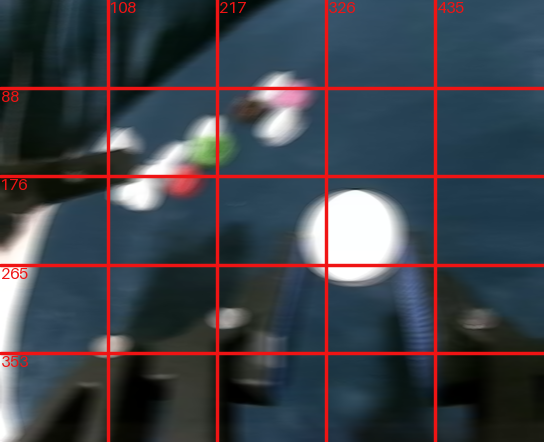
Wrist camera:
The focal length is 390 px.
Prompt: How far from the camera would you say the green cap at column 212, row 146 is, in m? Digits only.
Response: 0.332

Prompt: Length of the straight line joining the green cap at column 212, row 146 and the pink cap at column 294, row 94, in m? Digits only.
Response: 0.084

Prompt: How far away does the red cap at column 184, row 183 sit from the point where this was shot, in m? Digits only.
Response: 0.332

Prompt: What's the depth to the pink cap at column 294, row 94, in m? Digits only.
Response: 0.308

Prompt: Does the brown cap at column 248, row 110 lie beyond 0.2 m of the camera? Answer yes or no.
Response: Yes

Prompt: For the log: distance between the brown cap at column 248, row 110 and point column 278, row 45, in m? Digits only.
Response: 0.111

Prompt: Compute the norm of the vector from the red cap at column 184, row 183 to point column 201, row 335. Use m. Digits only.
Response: 0.262

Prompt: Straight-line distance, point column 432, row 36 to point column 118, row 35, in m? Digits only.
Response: 0.422

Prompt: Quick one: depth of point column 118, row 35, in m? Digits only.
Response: 0.475

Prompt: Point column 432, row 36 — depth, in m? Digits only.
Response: 0.264

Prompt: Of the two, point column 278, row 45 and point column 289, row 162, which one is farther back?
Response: point column 278, row 45

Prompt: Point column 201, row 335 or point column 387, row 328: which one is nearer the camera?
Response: point column 201, row 335

